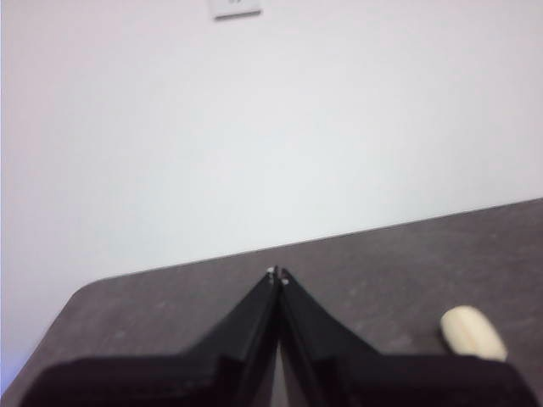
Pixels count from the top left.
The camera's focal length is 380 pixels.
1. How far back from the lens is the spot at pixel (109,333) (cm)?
60.9 centimeters.
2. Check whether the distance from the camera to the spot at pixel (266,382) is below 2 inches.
No.
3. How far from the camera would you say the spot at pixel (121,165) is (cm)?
72.2 centimeters.
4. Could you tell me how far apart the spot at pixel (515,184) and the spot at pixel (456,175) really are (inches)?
5.6 inches.
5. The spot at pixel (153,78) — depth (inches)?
27.0 inches.
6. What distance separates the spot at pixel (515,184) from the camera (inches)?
33.2 inches.
